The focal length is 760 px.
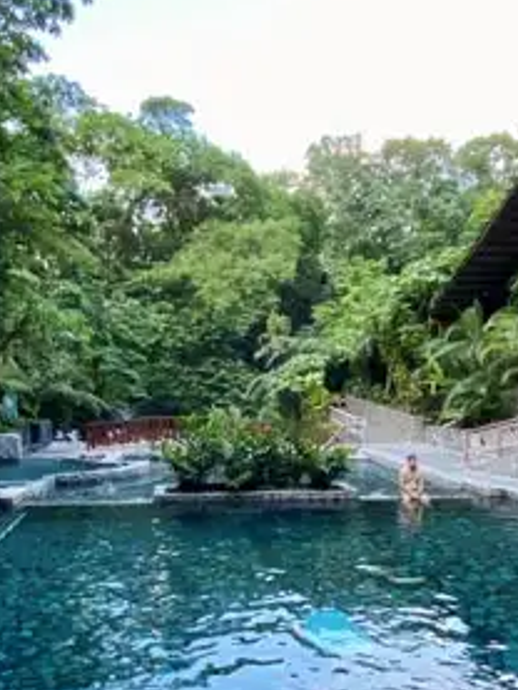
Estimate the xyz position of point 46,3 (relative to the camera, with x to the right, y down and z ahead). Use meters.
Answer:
(-3.94, -6.08, 15.30)

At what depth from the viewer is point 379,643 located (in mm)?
5354

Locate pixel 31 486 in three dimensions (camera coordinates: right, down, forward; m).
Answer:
(-3.93, 2.47, 12.69)

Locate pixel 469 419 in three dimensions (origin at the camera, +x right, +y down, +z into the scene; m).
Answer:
(5.15, 1.93, 18.66)

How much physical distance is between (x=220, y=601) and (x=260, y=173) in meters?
30.9

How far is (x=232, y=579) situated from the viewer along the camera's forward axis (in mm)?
7363

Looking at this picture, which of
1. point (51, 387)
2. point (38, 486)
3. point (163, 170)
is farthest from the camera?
point (163, 170)

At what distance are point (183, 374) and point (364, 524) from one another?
59.6 feet

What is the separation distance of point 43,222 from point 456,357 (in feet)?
33.6

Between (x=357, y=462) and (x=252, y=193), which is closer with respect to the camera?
(x=357, y=462)

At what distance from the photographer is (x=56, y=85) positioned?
18.3 meters

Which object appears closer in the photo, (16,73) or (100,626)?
(100,626)

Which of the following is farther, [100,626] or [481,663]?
[100,626]

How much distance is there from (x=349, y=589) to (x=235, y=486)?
5.21 meters

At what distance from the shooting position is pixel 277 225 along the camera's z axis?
1194 inches

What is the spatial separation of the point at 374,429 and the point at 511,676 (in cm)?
2057

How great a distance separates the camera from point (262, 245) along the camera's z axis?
29834 mm

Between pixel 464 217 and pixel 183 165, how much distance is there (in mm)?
11233

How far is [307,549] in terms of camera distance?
8.77 metres

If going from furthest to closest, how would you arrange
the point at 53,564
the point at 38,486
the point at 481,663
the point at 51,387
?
1. the point at 51,387
2. the point at 38,486
3. the point at 53,564
4. the point at 481,663

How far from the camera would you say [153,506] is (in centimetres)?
1158

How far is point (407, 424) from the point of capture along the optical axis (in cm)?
2261

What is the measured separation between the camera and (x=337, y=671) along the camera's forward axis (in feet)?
15.7
